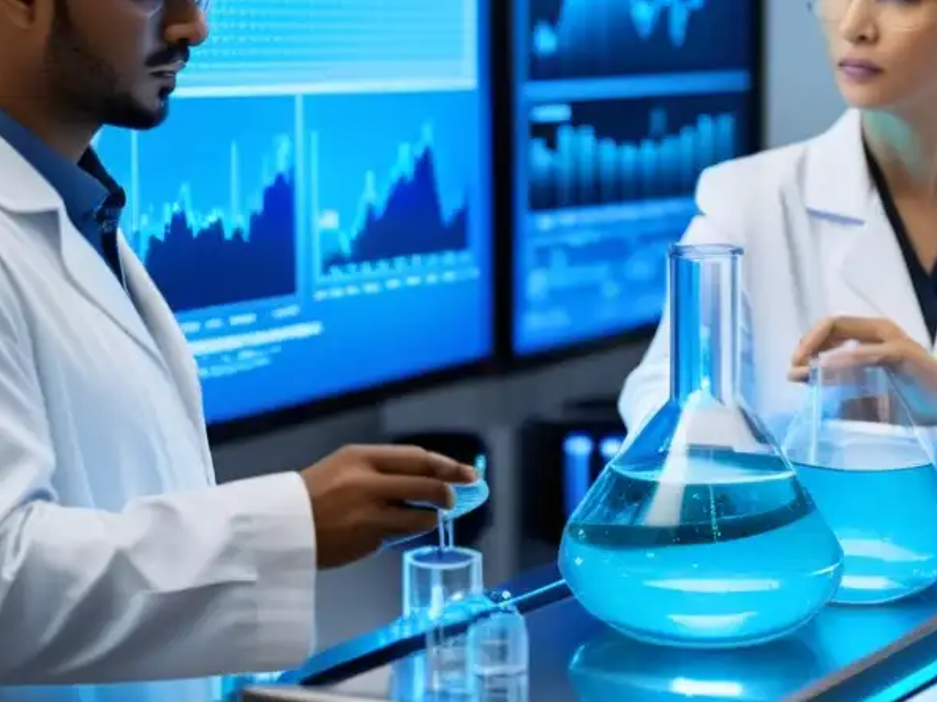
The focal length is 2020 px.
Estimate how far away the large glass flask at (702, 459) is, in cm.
132.7
